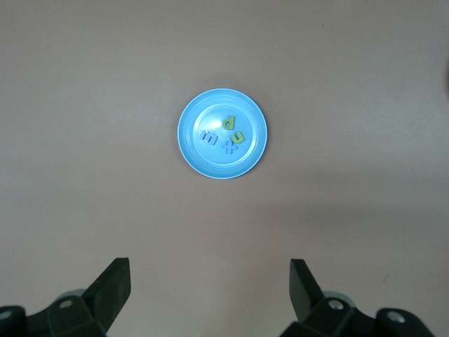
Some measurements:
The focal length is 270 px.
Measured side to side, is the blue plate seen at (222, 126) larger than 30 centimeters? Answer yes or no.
no
